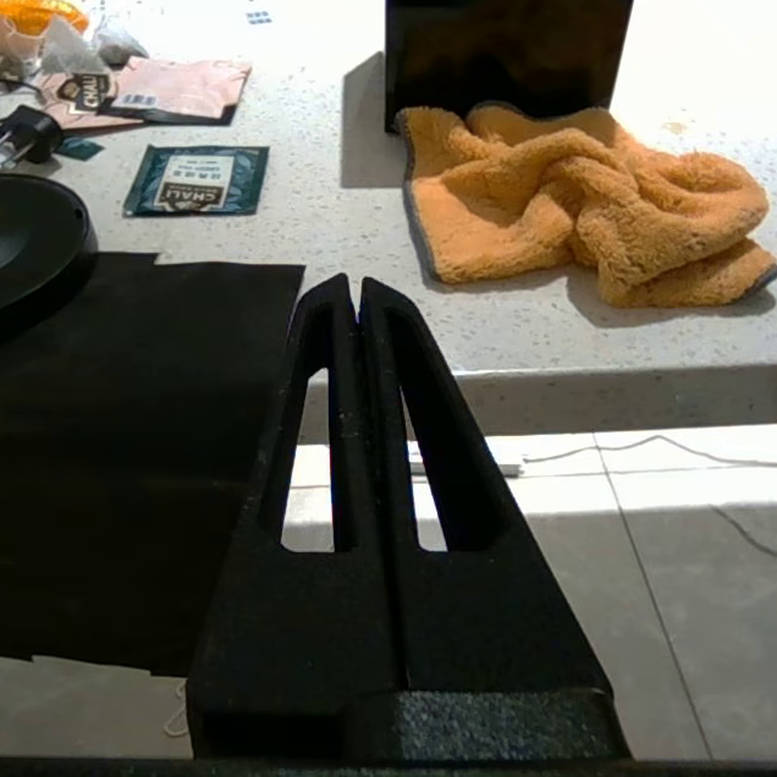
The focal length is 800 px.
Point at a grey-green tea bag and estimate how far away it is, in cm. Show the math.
Pixel: (202, 180)
Endpoints: (134, 181), (262, 181)
Span in the image = 262 − 134 = 128 px
True span ≈ 7.2 cm
Distance = focal length × true span ÷ span in the image = 800 × 7.2 ÷ 128 = 45.0 cm
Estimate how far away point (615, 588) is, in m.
1.197
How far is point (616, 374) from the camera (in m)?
0.322
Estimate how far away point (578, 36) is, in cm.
42.8
